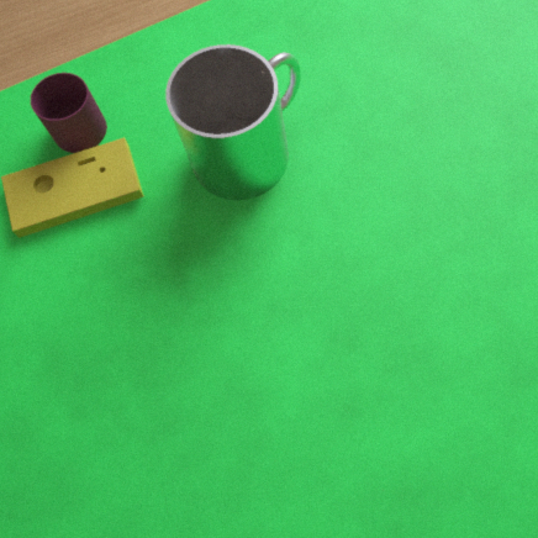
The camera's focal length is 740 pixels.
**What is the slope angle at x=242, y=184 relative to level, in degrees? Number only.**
90

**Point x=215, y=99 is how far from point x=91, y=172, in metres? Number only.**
0.130

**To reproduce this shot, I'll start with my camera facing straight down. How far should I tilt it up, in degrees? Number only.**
23

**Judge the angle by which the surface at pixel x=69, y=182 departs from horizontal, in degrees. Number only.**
0

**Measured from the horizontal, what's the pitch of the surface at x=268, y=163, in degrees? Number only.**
90

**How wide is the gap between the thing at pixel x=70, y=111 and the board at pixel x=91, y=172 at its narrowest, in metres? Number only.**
0.007

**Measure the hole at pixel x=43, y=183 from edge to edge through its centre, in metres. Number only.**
0.019

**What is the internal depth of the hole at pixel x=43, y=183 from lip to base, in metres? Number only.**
0.008

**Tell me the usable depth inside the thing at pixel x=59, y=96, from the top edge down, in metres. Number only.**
0.048

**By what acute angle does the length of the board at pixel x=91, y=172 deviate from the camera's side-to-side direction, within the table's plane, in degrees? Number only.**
18

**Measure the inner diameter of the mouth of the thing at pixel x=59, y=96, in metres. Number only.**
0.049

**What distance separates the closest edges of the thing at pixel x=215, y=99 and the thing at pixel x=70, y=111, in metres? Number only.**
0.088

